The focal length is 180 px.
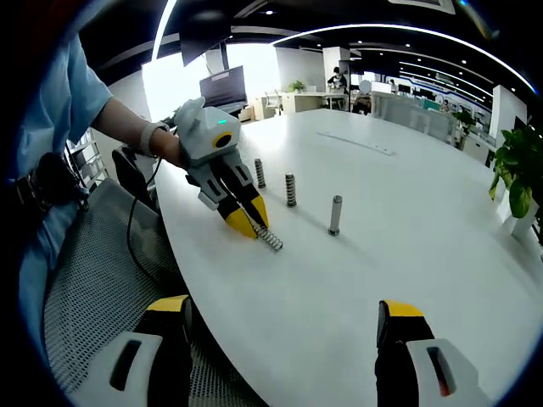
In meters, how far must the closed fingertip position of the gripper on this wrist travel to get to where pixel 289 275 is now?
0.08

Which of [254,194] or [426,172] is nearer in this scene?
[254,194]

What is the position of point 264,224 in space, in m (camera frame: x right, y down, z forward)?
(-0.022, 0.012, 0.256)

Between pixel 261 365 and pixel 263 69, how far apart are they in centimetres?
510.5

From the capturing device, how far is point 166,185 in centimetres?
43.5

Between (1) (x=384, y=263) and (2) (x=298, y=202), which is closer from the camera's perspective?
(1) (x=384, y=263)

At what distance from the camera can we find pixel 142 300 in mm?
151

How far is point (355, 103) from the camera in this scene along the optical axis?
3227 mm

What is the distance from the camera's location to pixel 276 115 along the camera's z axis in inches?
161.14

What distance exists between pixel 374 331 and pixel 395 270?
8.4 centimetres

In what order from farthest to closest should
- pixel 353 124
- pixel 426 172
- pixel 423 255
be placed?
1. pixel 353 124
2. pixel 426 172
3. pixel 423 255

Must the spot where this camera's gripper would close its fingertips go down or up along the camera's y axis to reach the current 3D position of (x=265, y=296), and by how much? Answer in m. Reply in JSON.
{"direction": "down", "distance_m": 0.027}

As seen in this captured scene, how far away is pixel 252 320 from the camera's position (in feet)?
0.54

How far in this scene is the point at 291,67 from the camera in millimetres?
3622

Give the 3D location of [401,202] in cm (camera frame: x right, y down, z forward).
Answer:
(22.5, -2.5, 27.7)

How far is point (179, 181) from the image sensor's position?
434 mm

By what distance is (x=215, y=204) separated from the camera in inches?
8.76

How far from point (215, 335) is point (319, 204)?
0.797ft

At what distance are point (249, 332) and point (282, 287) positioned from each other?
0.06 meters

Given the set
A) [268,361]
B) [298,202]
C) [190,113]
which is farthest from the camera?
[298,202]

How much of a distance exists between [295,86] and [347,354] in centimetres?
465.5

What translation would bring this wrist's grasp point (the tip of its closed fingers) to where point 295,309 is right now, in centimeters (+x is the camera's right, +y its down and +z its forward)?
(1.3, 3.5, 4.4)

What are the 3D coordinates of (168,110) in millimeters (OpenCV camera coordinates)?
(-2501, -2370, 2959)

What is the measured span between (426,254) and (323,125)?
0.70 m

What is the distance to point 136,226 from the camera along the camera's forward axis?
252 mm

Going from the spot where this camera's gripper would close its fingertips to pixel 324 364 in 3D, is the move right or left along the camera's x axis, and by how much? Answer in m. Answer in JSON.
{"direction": "right", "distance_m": 0.037}
